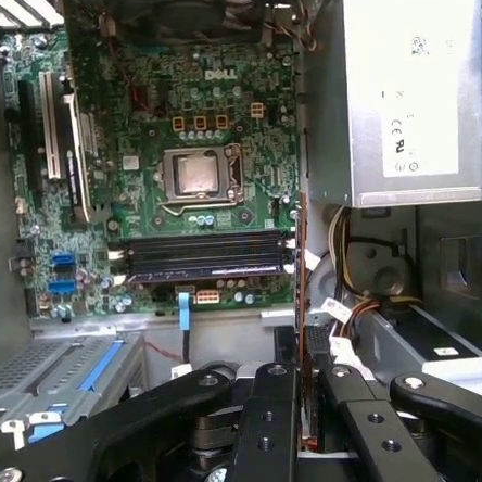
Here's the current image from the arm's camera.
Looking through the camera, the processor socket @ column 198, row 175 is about 36.6 cm away.
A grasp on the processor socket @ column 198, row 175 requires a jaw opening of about 4.8 cm.
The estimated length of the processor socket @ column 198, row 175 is 6.7 cm.
